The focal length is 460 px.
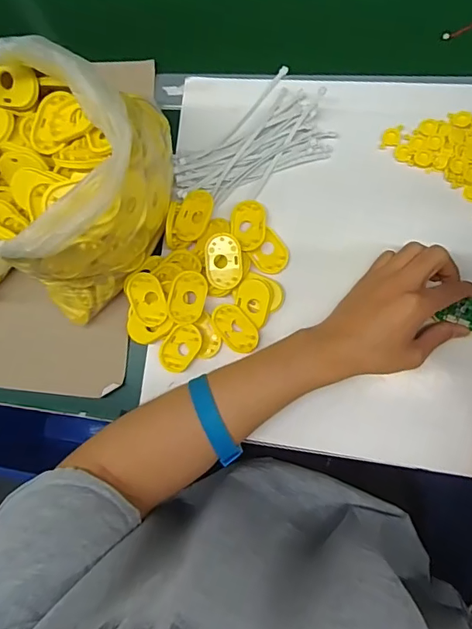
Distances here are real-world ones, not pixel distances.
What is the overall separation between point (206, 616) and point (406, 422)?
0.258 m

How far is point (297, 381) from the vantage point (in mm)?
417

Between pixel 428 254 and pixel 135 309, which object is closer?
pixel 428 254

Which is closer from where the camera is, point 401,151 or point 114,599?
point 114,599

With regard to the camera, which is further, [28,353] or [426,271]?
[28,353]

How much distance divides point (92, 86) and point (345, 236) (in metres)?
0.287

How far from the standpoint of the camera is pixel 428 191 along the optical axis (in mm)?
463

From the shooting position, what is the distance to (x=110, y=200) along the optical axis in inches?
13.25

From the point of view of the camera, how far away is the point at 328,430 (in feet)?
1.526

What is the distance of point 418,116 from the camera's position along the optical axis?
46.1cm

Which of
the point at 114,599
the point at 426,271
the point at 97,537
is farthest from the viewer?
the point at 426,271

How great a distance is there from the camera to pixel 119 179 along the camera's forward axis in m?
0.337

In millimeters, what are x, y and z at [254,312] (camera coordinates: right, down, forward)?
(19, -2, 465)

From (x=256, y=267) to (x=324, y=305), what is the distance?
3.44 inches

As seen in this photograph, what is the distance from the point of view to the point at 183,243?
0.482m

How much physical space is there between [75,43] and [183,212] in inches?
33.71

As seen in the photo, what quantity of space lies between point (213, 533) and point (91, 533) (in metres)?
0.097

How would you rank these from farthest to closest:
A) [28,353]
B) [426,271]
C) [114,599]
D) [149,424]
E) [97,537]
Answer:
1. [28,353]
2. [149,424]
3. [426,271]
4. [97,537]
5. [114,599]

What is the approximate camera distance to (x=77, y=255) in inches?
14.64

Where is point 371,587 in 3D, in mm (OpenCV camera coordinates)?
(107, 215, 366)

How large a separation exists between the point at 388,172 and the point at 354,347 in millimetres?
193

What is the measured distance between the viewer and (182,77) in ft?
1.721

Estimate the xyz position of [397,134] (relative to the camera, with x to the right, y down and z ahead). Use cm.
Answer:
(16.4, -18.3, 46.6)
